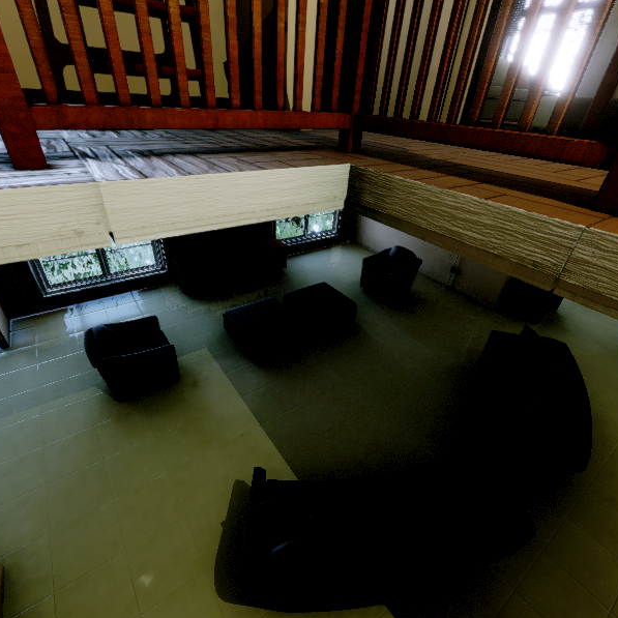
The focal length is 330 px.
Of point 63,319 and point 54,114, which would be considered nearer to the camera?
point 54,114

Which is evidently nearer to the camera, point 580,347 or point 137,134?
point 137,134

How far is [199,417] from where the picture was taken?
3868 mm

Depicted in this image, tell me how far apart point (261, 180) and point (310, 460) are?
10.1ft

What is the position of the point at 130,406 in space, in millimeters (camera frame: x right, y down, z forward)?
(-2154, 1180, 3935)

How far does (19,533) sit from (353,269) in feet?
21.5

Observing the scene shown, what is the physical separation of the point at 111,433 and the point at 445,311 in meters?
5.62

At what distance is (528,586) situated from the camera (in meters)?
2.72

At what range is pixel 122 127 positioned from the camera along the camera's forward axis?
3.77 ft

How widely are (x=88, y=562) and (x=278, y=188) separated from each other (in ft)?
10.8

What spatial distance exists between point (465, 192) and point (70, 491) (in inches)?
157

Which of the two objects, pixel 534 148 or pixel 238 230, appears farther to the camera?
pixel 238 230

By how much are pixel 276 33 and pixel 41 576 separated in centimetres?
393

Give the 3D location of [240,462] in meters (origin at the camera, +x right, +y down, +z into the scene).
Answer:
(-0.72, 1.61, 3.44)

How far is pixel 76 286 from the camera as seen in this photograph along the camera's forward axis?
18.0ft

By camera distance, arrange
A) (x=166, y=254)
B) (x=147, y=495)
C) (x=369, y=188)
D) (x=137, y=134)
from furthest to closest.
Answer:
(x=166, y=254)
(x=147, y=495)
(x=137, y=134)
(x=369, y=188)

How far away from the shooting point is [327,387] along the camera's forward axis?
14.5 ft

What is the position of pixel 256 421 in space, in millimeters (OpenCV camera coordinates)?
(-626, 1337, 3878)

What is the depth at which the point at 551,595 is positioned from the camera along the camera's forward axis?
2.68m

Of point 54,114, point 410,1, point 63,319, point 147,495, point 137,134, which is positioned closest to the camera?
point 54,114

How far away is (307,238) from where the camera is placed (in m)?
8.03

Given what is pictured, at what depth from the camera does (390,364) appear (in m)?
4.89

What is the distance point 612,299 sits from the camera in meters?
0.89
